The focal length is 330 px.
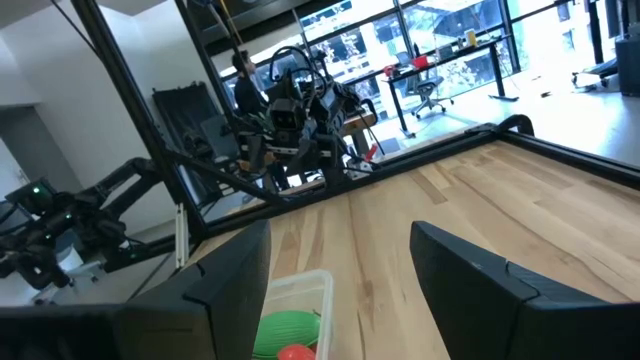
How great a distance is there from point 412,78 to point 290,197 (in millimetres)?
3243

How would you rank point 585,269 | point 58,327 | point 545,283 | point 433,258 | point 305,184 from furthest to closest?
1. point 305,184
2. point 585,269
3. point 433,258
4. point 545,283
5. point 58,327

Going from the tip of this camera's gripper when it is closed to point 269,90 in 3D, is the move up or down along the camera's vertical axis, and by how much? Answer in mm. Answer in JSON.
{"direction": "up", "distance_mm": 191}

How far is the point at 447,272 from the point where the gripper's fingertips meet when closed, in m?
0.034

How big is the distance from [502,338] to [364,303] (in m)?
0.330

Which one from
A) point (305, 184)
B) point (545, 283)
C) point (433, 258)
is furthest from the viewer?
point (305, 184)

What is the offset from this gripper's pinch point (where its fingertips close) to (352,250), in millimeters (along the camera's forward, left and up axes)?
(383, -39, -87)

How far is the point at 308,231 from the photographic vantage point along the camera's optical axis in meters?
0.614

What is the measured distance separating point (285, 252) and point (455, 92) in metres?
3.617

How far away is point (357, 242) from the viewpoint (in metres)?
0.509

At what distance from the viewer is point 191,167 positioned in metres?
0.767

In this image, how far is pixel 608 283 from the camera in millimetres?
285

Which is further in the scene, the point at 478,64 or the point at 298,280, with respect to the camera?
the point at 478,64

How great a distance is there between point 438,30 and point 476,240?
3.707m

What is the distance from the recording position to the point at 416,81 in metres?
3.593

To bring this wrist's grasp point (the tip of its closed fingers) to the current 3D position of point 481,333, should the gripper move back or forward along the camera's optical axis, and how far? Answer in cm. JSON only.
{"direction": "back", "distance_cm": 3.8}

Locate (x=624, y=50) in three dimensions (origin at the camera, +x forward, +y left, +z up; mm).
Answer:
(2587, -2443, 1046)

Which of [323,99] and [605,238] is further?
[323,99]

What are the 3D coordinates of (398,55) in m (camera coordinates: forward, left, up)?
(3.537, -0.858, 1.369)

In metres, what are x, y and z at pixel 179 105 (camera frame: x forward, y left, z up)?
(3.356, 1.454, 0.782)

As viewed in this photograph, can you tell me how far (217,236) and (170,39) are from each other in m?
3.394

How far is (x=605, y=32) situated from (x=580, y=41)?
0.400 m

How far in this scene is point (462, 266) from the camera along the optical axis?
0.253 feet

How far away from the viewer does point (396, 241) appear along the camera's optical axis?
472 millimetres

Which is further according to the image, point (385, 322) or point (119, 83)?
point (119, 83)

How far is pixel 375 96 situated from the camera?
11.980 feet

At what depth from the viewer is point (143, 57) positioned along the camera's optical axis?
11.469 feet
